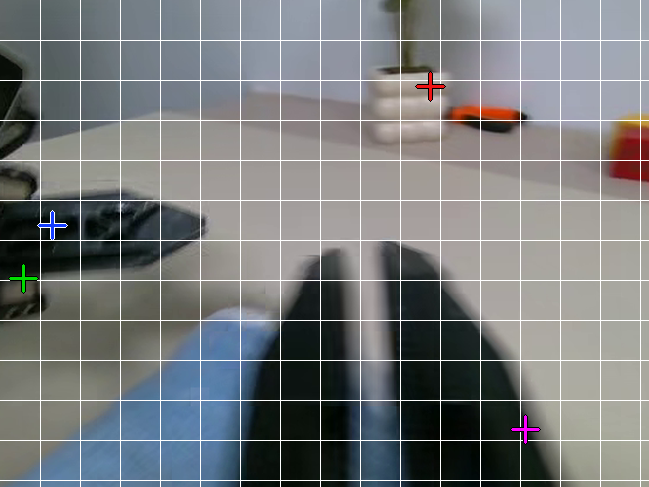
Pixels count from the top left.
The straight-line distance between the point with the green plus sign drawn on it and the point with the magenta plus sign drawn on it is 16 cm.
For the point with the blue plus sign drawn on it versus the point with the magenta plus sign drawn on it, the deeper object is the point with the blue plus sign drawn on it.
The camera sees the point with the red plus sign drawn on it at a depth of 54 cm.
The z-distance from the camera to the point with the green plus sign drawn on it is 15 cm.
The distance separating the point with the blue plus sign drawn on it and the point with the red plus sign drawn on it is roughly 48 cm.
